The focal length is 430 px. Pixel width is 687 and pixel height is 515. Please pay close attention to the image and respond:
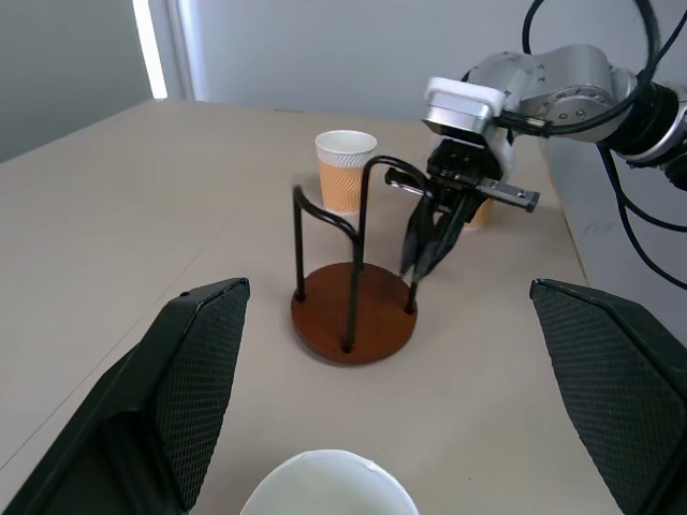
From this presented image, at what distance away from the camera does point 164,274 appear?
1.340 ft

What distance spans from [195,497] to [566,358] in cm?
7.8

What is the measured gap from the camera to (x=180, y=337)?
68mm

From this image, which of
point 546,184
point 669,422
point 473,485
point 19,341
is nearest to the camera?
point 669,422

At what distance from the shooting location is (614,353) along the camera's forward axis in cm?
7.3

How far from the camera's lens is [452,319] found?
36.8 cm

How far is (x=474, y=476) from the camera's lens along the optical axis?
0.865ft

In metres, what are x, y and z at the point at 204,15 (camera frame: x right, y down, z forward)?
(-0.299, -0.525, 0.901)

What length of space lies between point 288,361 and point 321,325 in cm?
3.9

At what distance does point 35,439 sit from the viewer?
0.279 metres

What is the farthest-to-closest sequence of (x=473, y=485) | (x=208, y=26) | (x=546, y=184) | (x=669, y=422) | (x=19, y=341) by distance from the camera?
(x=208, y=26) > (x=546, y=184) > (x=19, y=341) > (x=473, y=485) > (x=669, y=422)

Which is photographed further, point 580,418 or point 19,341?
point 19,341

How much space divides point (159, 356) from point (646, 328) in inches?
3.14

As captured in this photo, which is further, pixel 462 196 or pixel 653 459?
pixel 462 196

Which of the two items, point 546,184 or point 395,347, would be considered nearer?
point 395,347

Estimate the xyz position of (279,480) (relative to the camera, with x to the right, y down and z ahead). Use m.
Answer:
(-0.026, 0.092, 0.174)

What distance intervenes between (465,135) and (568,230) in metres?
0.258

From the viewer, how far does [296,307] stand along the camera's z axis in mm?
361

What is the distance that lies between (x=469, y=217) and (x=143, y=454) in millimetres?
331

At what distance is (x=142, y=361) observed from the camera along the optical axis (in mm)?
64

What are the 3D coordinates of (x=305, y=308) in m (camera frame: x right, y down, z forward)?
(-0.032, 0.042, 0.360)

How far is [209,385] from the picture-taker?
78 mm

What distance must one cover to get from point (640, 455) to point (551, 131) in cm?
28.9
